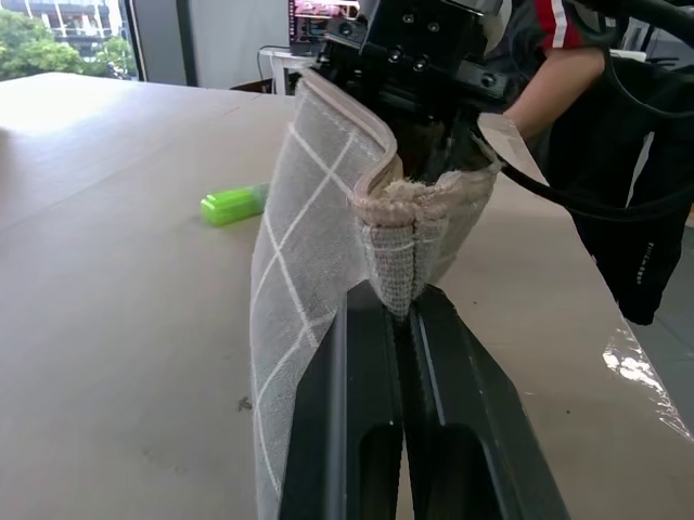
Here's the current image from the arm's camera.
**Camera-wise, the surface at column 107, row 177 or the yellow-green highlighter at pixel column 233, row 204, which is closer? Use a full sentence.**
Looking at the surface at column 107, row 177 and the yellow-green highlighter at pixel column 233, row 204, what sits nearer the lens is the yellow-green highlighter at pixel column 233, row 204.

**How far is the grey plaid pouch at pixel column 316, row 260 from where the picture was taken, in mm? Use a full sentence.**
The grey plaid pouch at pixel column 316, row 260 appears at a camera distance of 128 mm.

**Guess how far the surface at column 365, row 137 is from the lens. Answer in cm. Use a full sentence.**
The surface at column 365, row 137 is at a depth of 12.3 cm.

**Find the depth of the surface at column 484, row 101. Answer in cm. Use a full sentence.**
From the viewpoint of this photo, the surface at column 484, row 101 is 15.3 cm away.

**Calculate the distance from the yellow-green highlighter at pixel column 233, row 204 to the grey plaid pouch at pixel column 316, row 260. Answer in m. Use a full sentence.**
The segment joining the yellow-green highlighter at pixel column 233, row 204 and the grey plaid pouch at pixel column 316, row 260 has a length of 0.194 m.

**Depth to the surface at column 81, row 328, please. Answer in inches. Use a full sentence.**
From the viewpoint of this photo, the surface at column 81, row 328 is 8.1 in away.

